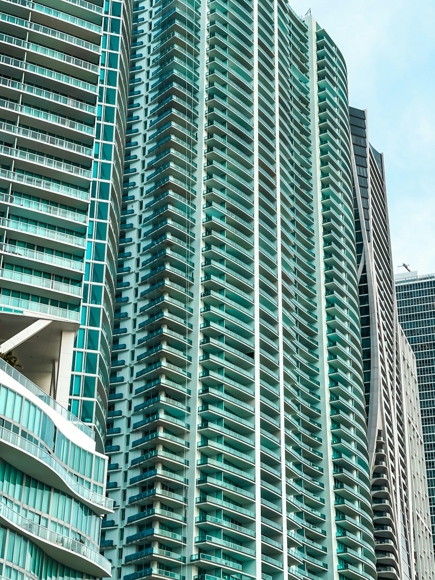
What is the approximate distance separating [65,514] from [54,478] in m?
3.96

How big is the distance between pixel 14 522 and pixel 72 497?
1012cm

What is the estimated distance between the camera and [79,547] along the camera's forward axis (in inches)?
2758

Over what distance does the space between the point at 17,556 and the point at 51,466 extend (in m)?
7.36

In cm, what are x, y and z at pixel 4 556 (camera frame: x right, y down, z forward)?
(-1431, 1786, 6006)

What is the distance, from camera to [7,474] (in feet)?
210

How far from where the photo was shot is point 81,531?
71812mm

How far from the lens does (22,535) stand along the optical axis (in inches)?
2480

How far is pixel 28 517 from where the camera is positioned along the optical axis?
6488cm

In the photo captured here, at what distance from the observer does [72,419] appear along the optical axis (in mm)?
75562

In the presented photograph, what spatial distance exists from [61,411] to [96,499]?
25.8 ft

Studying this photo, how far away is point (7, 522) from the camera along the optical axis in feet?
199

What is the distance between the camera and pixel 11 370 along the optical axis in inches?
2625

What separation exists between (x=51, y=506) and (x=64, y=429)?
6.67 meters

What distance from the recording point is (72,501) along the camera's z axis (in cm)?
7131

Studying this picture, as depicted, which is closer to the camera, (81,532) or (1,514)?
(1,514)

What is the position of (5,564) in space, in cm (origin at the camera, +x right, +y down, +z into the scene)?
(-1419, 1840, 5994)

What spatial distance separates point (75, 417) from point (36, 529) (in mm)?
13284

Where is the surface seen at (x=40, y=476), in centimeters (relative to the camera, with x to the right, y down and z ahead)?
(-1328, 1398, 6706)

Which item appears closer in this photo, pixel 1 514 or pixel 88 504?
pixel 1 514
